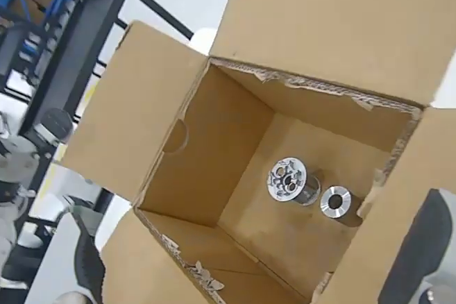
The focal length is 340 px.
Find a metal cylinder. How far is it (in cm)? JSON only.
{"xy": [290, 182], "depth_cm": 43.8}
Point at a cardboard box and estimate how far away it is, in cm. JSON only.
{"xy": [330, 57], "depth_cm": 30.6}
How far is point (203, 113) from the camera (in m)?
0.475
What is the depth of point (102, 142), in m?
0.469
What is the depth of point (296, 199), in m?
0.437
